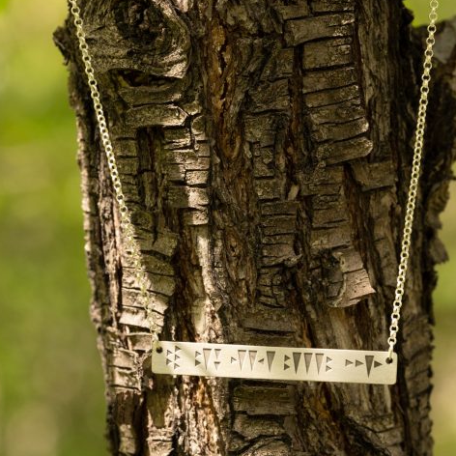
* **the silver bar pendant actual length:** 0.040 metres
